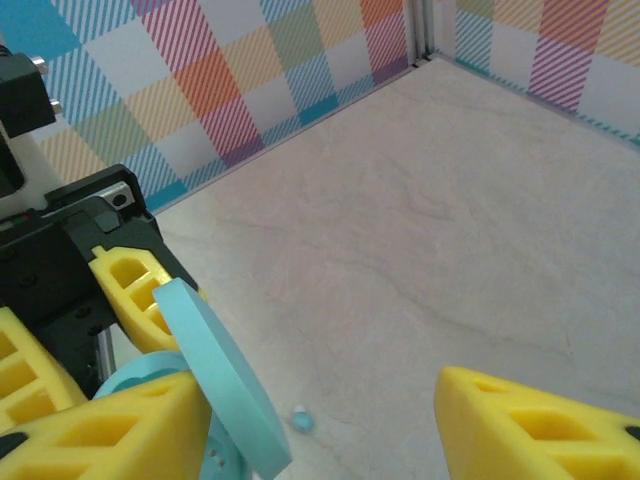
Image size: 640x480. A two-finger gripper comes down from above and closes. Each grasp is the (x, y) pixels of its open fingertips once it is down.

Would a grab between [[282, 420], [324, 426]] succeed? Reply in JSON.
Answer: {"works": true}

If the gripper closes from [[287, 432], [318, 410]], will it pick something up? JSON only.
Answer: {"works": true}

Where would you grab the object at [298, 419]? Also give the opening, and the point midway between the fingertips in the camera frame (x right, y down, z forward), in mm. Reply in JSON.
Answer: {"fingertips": [[286, 420], [322, 419]], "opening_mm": 39, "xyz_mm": [-11, 180, 395]}

